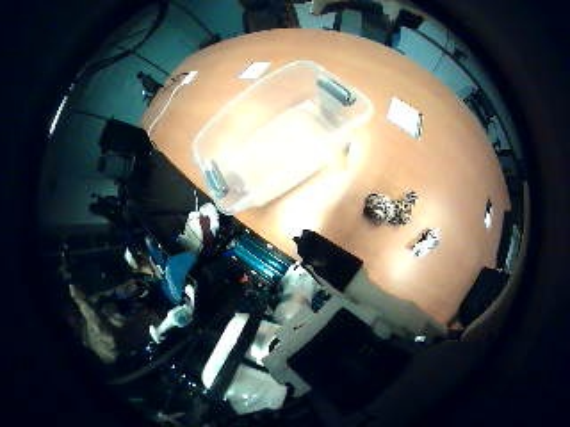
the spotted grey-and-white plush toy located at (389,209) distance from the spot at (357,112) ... 28.0 cm
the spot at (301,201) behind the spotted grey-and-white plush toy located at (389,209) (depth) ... 13.8 cm
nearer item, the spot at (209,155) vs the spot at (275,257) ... The spot at (209,155)
